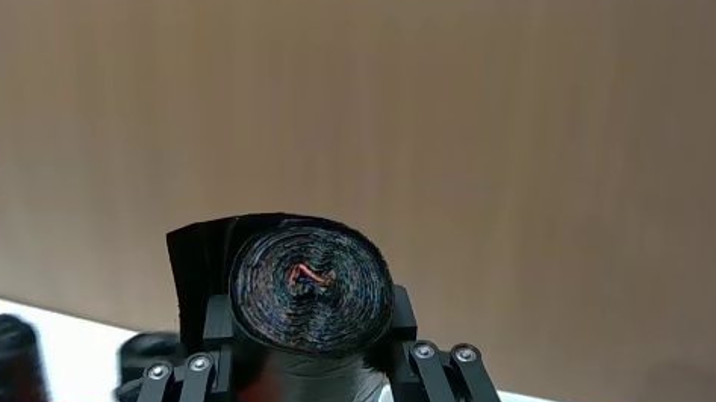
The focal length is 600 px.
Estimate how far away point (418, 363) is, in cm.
13.5
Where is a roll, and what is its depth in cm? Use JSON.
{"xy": [311, 292], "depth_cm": 14.1}
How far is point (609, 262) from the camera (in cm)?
42.5
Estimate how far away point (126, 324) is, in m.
0.603
